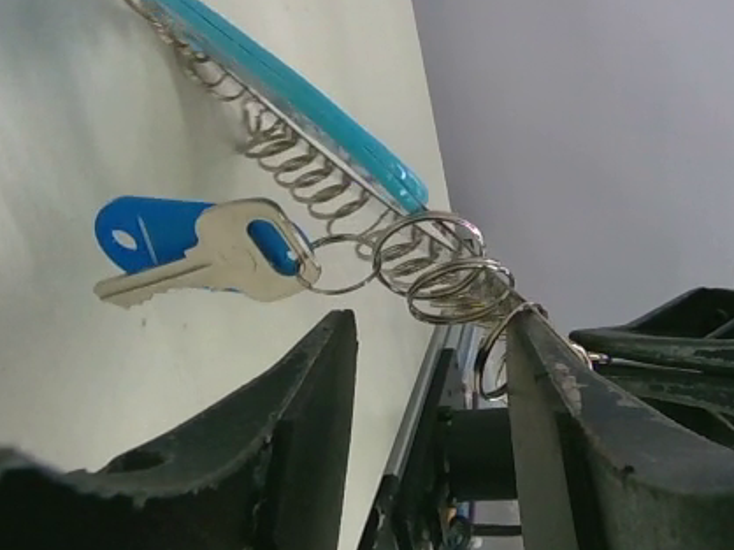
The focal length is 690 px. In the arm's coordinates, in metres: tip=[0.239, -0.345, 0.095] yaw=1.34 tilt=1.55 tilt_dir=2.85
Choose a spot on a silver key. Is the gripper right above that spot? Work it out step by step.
Silver key: pixel (223, 262)
Where the gripper would land: (428, 324)
Gap right in the picture ≈ -0.013 m
Gap up in the picture ≈ 0.015 m
Picture right, in the arm's axes = (cos(yaw), sin(yaw)) = (cos(1.34), sin(1.34)) = (0.229, 0.973)
Picture up, in the arm's axes = (-sin(yaw), cos(yaw)) = (-0.973, 0.229)
Move = gap right * picture right + gap up * picture up = -0.013 * (0.229, 0.973) + 0.015 * (-0.973, 0.229) = (-0.018, -0.009) m
Target = tip + move = (0.239, -0.345) + (-0.018, -0.009) = (0.221, -0.354) m
Distance to move = sqrt((-0.018)^2 + (-0.009)^2) = 0.02012 m
Lined up (within 0.02 m)? 0.02012 >= 0.02, so no
